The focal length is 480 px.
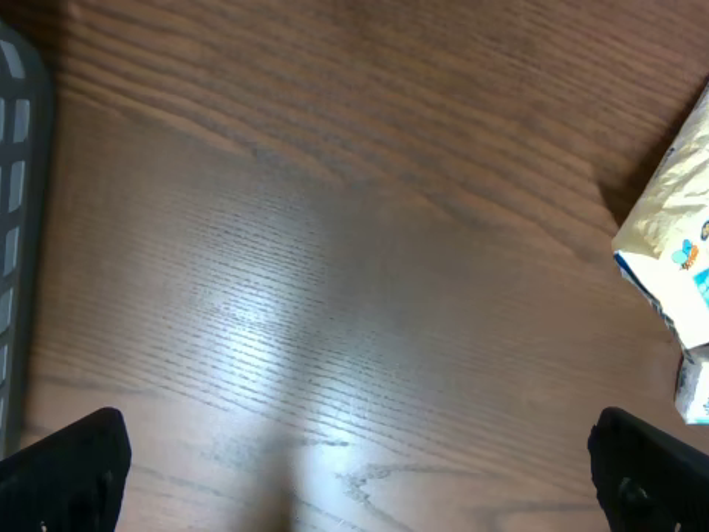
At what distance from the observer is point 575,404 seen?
0.357m

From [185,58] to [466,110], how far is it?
0.166 m

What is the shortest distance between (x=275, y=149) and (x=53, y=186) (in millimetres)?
136

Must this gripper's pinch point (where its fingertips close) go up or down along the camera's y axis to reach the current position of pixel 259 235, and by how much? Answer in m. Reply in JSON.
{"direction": "up", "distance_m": 0.053}

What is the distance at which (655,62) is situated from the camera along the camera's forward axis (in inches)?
11.29

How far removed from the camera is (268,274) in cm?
31.2

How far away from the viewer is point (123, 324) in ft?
1.041

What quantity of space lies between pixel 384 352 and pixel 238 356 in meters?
0.101

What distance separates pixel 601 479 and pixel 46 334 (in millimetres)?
339

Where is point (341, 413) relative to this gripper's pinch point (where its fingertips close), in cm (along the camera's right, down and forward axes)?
(-0.8, 7.3, 25.2)

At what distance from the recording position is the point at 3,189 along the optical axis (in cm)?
23.9

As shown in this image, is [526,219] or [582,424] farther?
[582,424]

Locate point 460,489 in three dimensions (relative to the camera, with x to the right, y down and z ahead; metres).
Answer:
(0.083, 0.176, 0.375)

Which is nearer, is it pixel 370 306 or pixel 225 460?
pixel 370 306

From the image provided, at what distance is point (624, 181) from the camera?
30.7 centimetres

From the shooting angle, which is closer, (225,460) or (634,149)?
(634,149)

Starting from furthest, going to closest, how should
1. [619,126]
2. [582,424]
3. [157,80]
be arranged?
[582,424] > [619,126] > [157,80]

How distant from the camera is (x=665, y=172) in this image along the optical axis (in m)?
0.277

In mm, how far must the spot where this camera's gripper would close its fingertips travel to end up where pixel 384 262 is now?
224

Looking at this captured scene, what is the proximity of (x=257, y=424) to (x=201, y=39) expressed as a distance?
255mm

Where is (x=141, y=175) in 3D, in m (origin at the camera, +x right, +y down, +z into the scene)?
(-0.129, -0.055, 0.289)

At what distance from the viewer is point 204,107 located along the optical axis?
0.919 ft

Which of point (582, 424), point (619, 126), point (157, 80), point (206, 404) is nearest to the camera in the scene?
point (157, 80)

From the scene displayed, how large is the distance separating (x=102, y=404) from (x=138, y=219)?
138 millimetres

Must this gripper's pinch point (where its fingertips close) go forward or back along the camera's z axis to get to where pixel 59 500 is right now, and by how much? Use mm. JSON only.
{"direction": "back", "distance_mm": 17}

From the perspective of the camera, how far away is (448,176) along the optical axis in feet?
0.986

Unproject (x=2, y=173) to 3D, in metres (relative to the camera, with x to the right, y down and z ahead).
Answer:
(-0.173, -0.045, 0.234)
